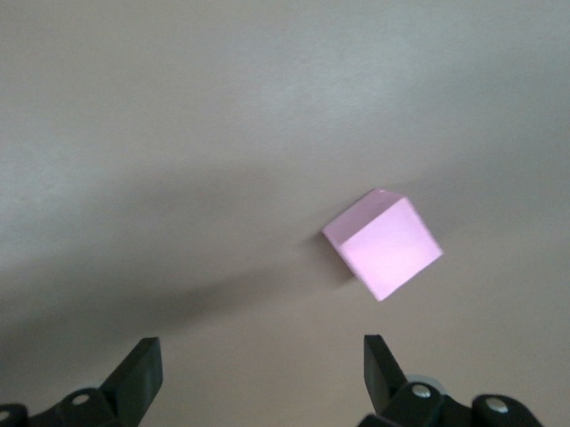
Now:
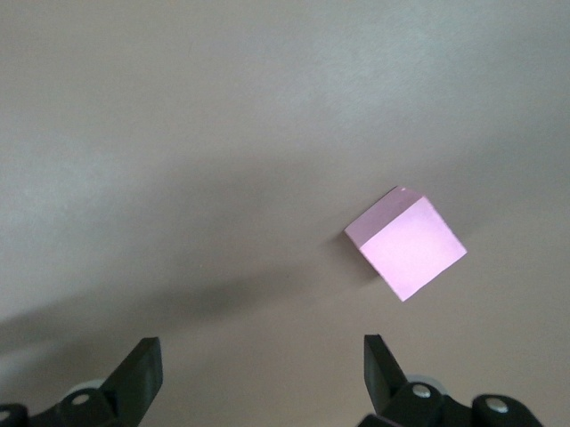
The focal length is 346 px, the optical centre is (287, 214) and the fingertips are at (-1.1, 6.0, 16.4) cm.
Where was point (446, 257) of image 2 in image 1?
[423, 257]
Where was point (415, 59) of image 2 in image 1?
[398, 65]
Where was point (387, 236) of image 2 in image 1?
[365, 237]
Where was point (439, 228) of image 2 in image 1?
[417, 229]
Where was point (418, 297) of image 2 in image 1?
[395, 297]
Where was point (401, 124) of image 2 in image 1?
[382, 127]
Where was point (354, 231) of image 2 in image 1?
[332, 231]
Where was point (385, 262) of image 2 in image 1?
[363, 262]
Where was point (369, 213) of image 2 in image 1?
[347, 214]
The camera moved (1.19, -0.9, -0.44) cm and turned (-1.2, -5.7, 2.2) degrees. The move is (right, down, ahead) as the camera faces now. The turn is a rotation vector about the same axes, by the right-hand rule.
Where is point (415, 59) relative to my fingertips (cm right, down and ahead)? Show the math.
In image 1: (398, 65)
Lens distortion: small
Corrected for the turn = (398, 65) rotated by (1.2, 5.7, -2.2) degrees = (432, 45)
Shift in x = 432 − 415 = 17 px
Pixels from centre = 432 − 287 = 145 px
Depth = (focal length × move right − pixels from centre × move ahead) / shift = (346 × 1.19 − 145 × (-0.44)) / 17 = (411.74 − (-63.8)) / 17 = 475.54 / 17 = 28.0 cm
Right of the camera ≈ 10.5 cm
Down from the camera ≈ -12.8 cm
From the fingertips = (right, down, depth) − fingertips = (10.5, -12.8, 28.0) − (-1.1, 6.0, 16.4) = (11.6, -18.8, 11.6) cm
Between the fingers? no
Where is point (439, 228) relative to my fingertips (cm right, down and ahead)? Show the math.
In image 1: (417, 229)
Lens distortion: small
Corrected for the turn = (417, 229) rotated by (1.2, 5.7, -2.2) degrees = (458, 216)
Shift in x = 458 − 439 = 19 px
Pixels from centre = 458 − 287 = 171 px
Depth = (focal length × move right − pixels from centre × move ahead) / shift = (346 × 1.19 − 171 × (-0.44)) / 19 = (411.74 − (-75.24)) / 19 = 486.98 / 19 = 25.6 cm
Right of the camera = (x − centre x) × depth / focal length = (439 − 287) × 25.6 / 346 = 11.2 cm
Down from the camera = (y − centre y) × depth / focal length = (228 − 214) × 25.6 / 346 = 1.0 cm
From the fingertips = (right, down, depth) − fingertips = (11.2, 1.0, 25.6) − (-1.1, 6.0, 16.4) = (12.3, -5.0, 9.2) cm
Between the fingers? no
